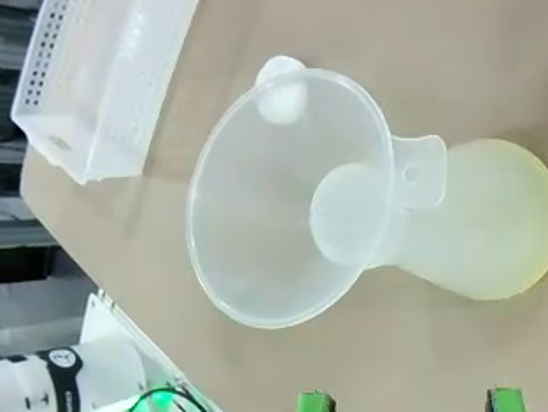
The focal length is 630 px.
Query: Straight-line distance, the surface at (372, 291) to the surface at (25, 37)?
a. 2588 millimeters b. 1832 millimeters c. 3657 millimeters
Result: b
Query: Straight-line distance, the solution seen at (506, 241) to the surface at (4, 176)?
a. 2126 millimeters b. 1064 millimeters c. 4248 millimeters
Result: a
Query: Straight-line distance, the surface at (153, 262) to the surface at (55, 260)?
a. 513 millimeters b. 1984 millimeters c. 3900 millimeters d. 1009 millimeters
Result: b
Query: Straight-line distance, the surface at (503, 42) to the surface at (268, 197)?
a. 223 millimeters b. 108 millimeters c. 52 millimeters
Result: a
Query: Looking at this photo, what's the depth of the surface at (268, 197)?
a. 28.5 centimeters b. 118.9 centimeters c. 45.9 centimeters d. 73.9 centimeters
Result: a
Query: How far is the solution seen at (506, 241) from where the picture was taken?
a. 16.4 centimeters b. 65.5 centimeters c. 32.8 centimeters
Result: c
